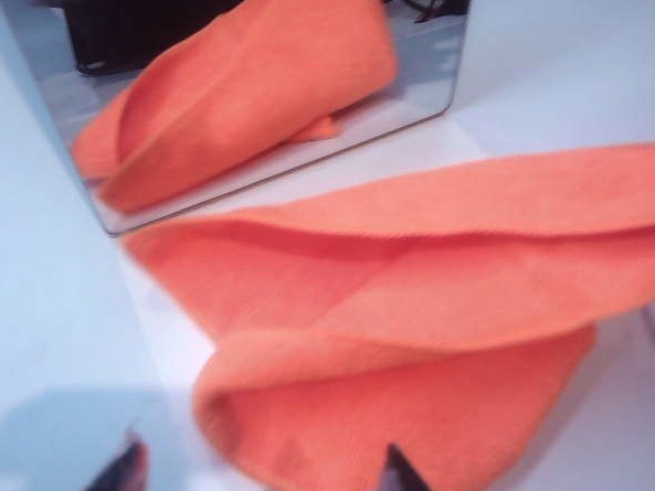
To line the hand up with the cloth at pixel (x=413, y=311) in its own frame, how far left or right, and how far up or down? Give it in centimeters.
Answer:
Right: 4.7 centimeters and down: 2.7 centimeters
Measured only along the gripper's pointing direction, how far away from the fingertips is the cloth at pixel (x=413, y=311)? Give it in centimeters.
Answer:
9.0 centimeters
